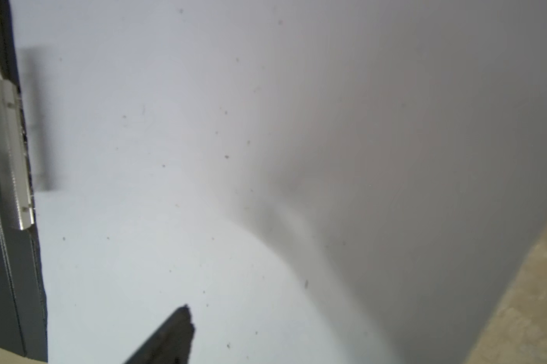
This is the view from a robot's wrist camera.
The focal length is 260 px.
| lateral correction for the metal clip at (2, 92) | left: 122 mm |
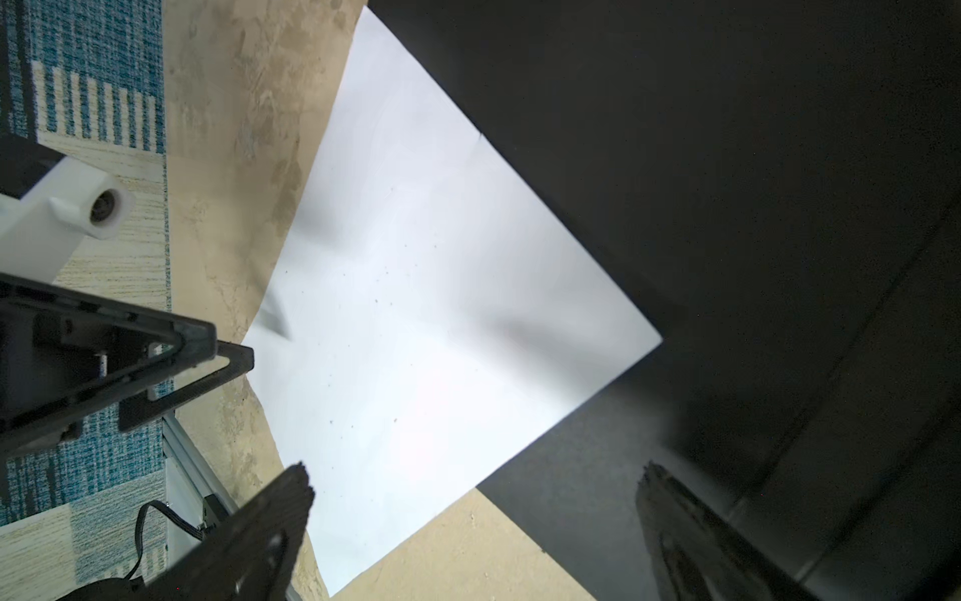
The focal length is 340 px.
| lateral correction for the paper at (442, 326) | left: 14 mm |
